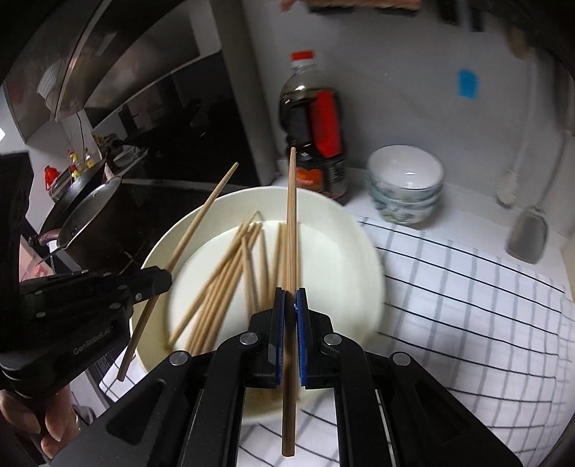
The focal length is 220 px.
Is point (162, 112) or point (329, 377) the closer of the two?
point (329, 377)

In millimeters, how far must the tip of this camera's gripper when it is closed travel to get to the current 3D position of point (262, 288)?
139

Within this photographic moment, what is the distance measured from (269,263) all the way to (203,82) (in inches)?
12.92

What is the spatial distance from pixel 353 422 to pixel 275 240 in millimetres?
278

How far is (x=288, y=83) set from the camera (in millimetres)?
250

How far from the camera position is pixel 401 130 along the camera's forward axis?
296mm

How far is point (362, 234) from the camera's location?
22.3 cm

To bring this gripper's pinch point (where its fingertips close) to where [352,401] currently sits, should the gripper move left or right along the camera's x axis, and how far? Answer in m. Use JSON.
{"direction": "right", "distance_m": 0.017}

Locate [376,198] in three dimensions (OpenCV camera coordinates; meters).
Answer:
(0.127, -0.068, 0.299)

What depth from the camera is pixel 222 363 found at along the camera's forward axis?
0.205 feet

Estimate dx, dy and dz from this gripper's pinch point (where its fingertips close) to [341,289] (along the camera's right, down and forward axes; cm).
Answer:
(6.1, 1.5, 12.0)

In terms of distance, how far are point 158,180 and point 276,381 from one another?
27.98 inches

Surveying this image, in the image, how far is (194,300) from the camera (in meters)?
0.262

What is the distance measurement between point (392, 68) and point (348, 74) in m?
0.073

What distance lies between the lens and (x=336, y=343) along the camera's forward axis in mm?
76

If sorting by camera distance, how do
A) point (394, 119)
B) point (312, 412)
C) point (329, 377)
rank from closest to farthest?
point (329, 377)
point (312, 412)
point (394, 119)

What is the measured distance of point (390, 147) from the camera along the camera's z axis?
304 mm

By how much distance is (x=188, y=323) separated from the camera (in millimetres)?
250

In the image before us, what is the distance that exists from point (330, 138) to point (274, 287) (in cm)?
20.9

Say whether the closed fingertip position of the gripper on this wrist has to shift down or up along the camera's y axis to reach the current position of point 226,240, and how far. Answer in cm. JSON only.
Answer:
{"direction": "up", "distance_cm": 4.3}

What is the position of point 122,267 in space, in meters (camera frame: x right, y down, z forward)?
(-0.292, 0.040, 0.308)

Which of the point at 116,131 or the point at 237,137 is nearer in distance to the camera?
the point at 237,137

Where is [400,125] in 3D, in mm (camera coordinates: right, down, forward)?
(182, -195, 290)

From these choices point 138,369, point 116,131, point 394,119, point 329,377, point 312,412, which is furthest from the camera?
point 116,131

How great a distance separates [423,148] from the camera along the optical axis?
0.297m

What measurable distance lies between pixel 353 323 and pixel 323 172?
8.43 inches

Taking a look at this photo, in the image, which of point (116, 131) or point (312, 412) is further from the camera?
point (116, 131)
